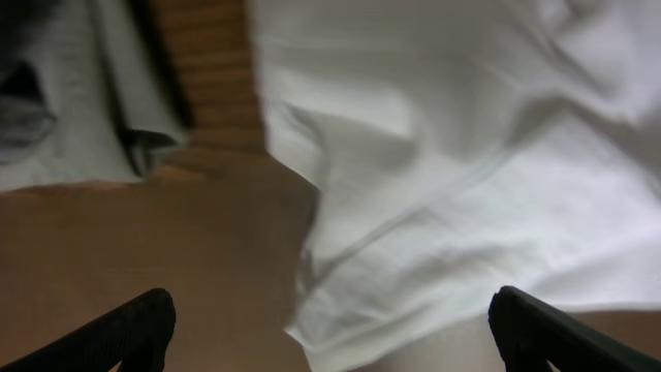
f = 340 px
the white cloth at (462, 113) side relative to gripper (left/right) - right
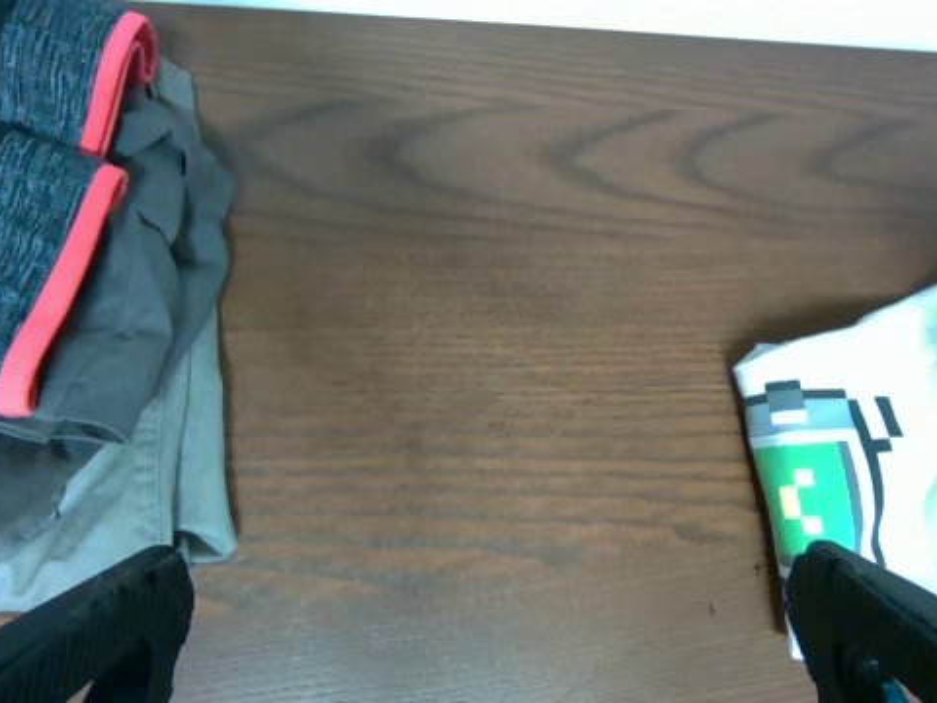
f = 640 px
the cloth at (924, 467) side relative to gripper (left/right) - right
